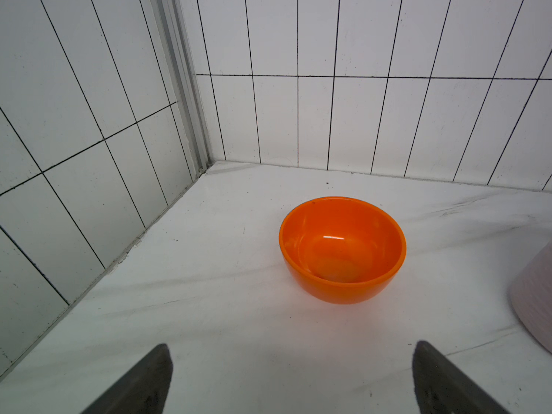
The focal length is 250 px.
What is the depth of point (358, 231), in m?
0.262
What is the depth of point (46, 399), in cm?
18.8
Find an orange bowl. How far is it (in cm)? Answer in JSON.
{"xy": [342, 241], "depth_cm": 27.4}
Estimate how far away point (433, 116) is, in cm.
38.3
